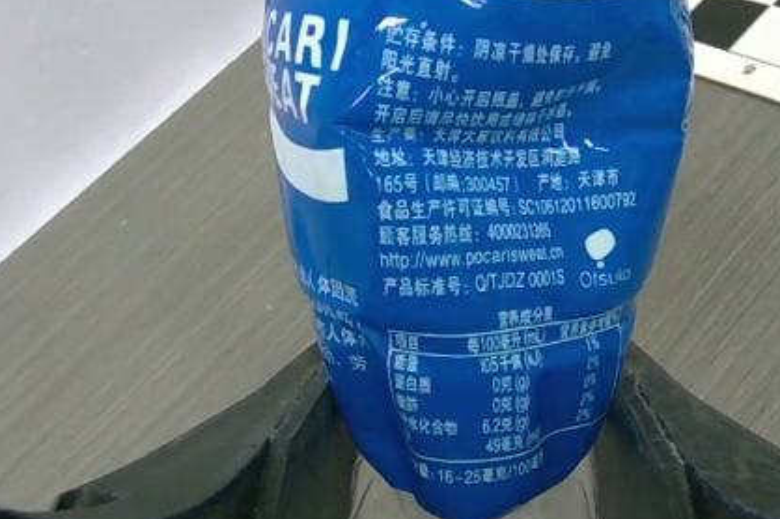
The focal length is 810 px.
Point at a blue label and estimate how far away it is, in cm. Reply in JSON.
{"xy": [478, 118], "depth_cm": 9.3}
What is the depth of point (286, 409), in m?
0.102
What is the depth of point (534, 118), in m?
0.095
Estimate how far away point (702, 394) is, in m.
0.308
